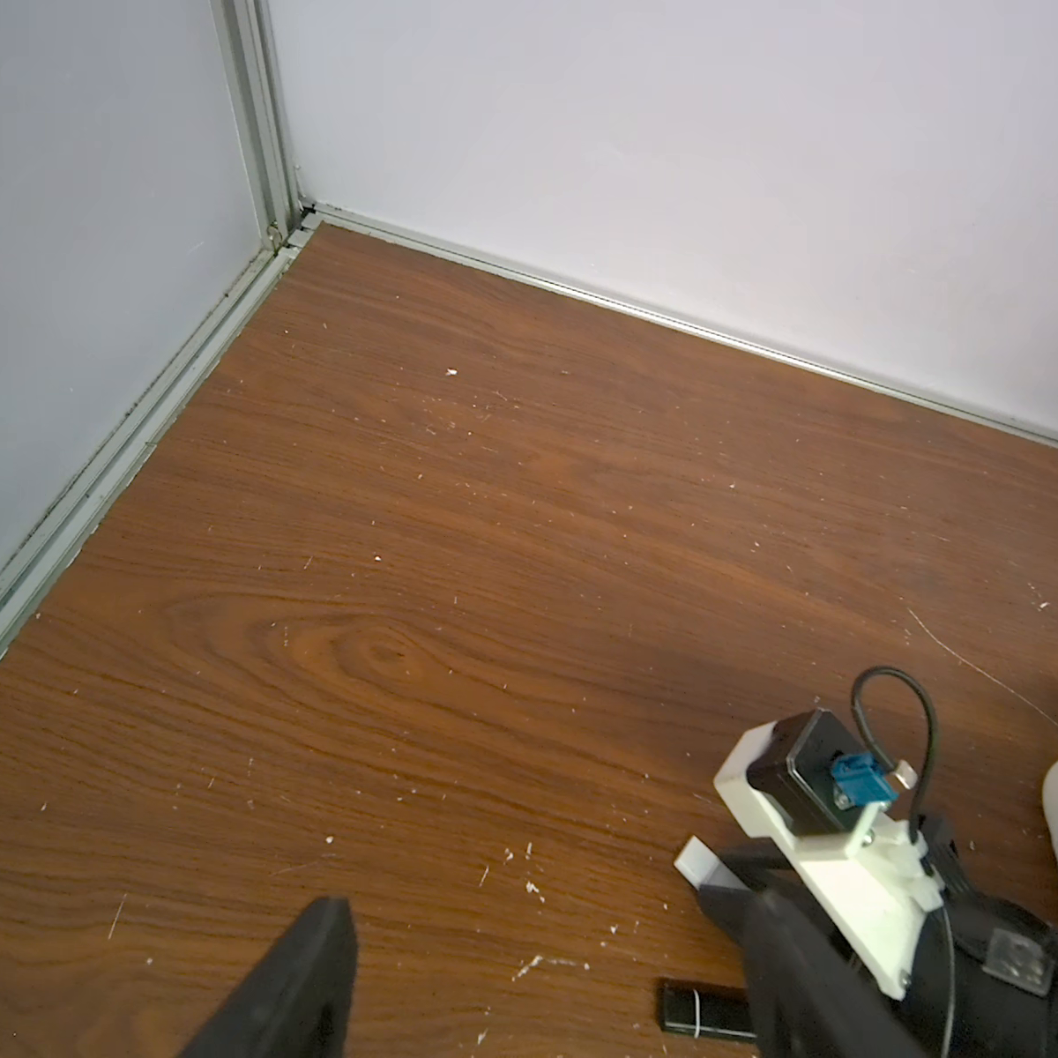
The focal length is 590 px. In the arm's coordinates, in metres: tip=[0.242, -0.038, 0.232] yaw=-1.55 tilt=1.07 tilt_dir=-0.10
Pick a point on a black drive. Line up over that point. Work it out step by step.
Black drive: at (699, 1007)
Spot straight below the gripper: (454, 957)
Gap right in the picture ~ 0.117 m
Gap up in the picture ~ -0.018 m
Picture right, in the arm's axes = (cos(yaw), sin(yaw)) = (cos(-1.55), sin(-1.55)) = (0.021, -1.000)
Picture up, in the arm's axes = (-sin(yaw), cos(yaw)) = (1.000, 0.021)
Move = gap right * picture right + gap up * picture up = 0.117 * (0.021, -1.000) + (-0.018) * (1.000, 0.021) = (-0.016, -0.117) m
Goal = tip + move = (0.242, -0.038) + (-0.016, -0.117) = (0.226, -0.155) m
Length of the move = sqrt((-0.016)**2 + (-0.117)**2) = 0.118 m
Lined up before moving (within 0.02 m)? 0.118 >= 0.02, so no
